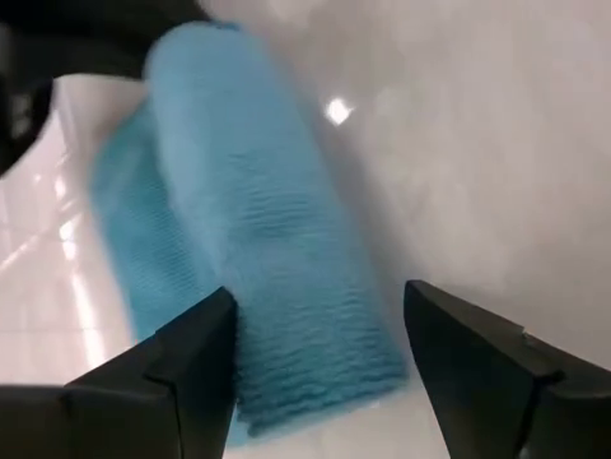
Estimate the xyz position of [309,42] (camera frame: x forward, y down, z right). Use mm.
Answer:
(166, -75, 2)

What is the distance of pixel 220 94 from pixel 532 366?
0.112 m

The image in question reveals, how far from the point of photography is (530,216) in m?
0.124

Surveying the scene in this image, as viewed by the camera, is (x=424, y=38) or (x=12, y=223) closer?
(x=424, y=38)

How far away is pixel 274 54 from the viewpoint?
0.571 feet

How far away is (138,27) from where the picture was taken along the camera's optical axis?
6.04 inches

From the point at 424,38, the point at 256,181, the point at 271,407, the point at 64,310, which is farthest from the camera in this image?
the point at 64,310

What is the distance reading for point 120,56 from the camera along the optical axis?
0.525 feet

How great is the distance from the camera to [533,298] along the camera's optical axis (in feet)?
0.397

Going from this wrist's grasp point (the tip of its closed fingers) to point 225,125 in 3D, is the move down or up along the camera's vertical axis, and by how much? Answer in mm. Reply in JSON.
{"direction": "up", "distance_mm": 52}

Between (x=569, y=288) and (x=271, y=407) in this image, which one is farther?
(x=569, y=288)

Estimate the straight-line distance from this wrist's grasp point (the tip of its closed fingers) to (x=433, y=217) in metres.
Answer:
0.051

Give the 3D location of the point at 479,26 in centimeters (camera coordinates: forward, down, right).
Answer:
(13.6, -6.6, 5.7)

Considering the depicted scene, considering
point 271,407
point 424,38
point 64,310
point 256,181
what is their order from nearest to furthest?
point 271,407
point 256,181
point 424,38
point 64,310

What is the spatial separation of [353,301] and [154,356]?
55mm

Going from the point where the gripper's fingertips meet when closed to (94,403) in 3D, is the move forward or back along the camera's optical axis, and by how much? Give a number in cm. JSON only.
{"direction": "back", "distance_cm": 7.2}

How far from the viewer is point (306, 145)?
13.1 cm

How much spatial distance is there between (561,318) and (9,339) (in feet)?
0.965

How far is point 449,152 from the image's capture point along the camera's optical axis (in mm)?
137

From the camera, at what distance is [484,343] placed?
72 mm

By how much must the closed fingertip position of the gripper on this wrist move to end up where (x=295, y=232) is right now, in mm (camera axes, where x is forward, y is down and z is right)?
(2, -19, -9)

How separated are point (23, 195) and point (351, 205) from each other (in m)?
0.227

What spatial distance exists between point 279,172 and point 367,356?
2.21 inches

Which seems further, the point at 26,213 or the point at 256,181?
the point at 26,213

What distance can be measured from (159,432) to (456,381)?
0.187ft

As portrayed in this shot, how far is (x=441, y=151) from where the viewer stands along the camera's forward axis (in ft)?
0.452

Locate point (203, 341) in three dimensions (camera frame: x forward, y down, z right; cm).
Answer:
(7.0, 1.9, -1.8)
